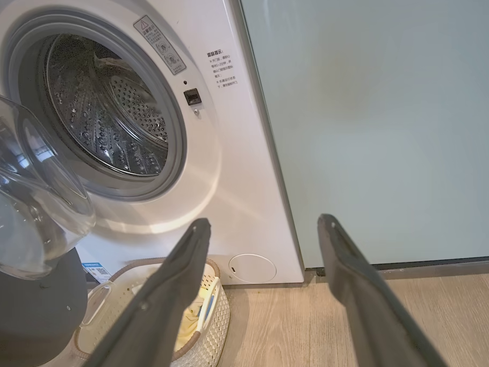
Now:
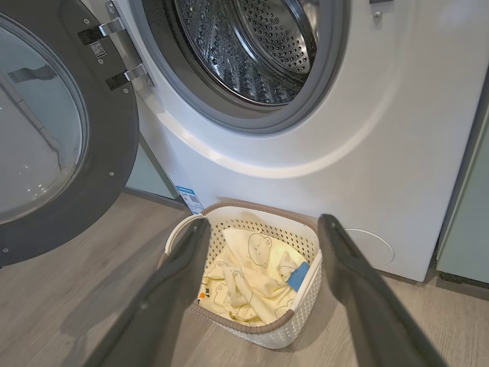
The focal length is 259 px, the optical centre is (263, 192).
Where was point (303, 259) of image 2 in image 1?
[212, 294]
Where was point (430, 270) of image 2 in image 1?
[304, 272]
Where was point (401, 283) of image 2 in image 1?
[291, 289]
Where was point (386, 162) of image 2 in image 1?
[237, 198]
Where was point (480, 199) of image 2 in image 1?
[300, 207]
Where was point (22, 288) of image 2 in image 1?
out of view
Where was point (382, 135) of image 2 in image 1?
[227, 181]
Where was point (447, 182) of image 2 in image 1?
[277, 201]
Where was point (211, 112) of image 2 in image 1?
[103, 189]
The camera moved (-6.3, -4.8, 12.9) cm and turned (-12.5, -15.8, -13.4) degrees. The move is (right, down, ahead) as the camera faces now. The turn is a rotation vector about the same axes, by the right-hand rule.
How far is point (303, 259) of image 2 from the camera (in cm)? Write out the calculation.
Same point in image 1: (212, 294)
Lens distortion: small
Corrected for the turn = (212, 294) rotated by (12.5, 15.8, 13.4) degrees = (270, 226)
Parallax in x = 270 - 303 = -33 px
Pixels from centre = 270 - 263 = 7 px
Depth = (focal length × move right - pixels from centre × move ahead) / parallax = (259 × (-6.3) - 7 × 12.9) / (-33) = (-1631.7 - 90.3) / (-33) = -1722 / (-33) = 52.2 cm
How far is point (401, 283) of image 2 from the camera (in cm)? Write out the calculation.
Same point in image 1: (291, 289)
Lens distortion: small
Corrected for the turn = (291, 289) rotated by (12.5, 15.8, 13.4) degrees = (346, 244)
Parallax in x = 346 - 401 = -55 px
Pixels from centre = 346 - 263 = 83 px
Depth = (focal length × move right - pixels from centre × move ahead) / parallax = (259 × (-6.3) - 83 × 12.9) / (-55) = (-1631.7 - 1070.7) / (-55) = -2702.4 / (-55) = 49.1 cm
